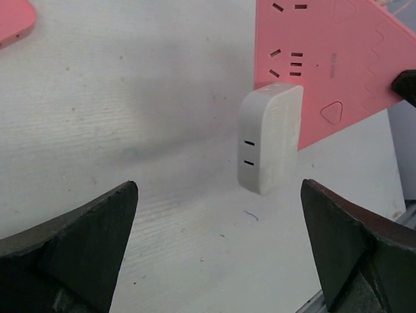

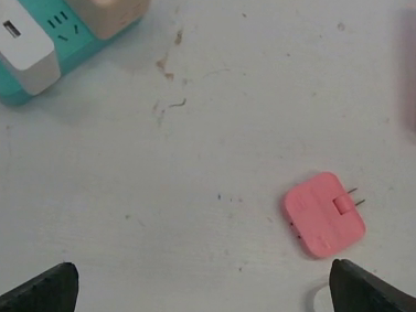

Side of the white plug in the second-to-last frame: right.
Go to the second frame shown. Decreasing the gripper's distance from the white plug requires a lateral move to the left.
